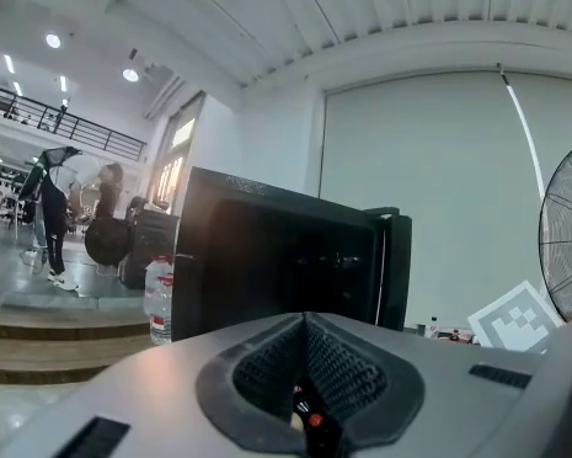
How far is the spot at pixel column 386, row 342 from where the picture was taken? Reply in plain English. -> From where the picture was taken, the spot at pixel column 386, row 342 is about 69 millimetres away.
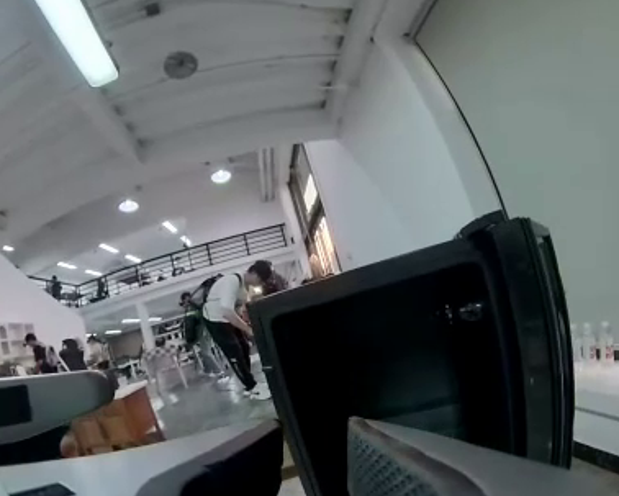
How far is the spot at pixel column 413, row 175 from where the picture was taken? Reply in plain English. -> From where the picture was taken, the spot at pixel column 413, row 175 is about 1734 millimetres away.
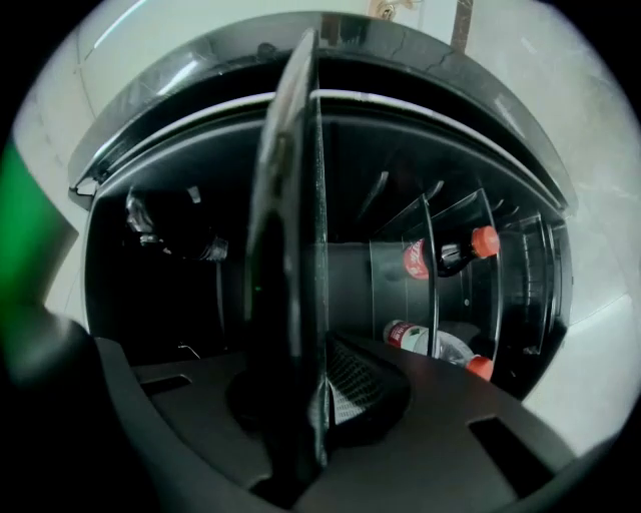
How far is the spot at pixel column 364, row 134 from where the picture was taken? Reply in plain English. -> From where the picture was taken, the spot at pixel column 364, row 134 is about 88 millimetres away.
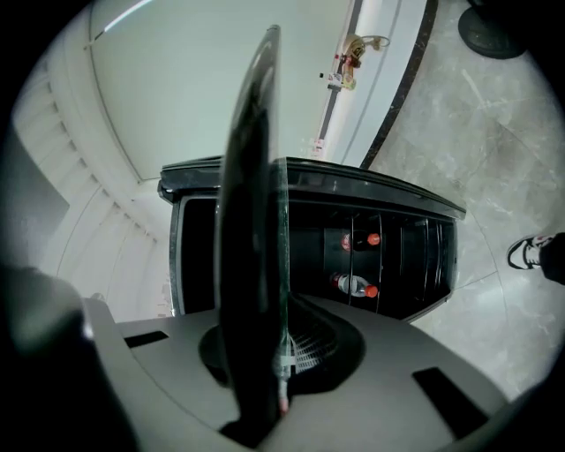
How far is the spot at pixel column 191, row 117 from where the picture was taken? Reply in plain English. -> From where the picture was taken, the spot at pixel column 191, row 117 is about 848 millimetres away.
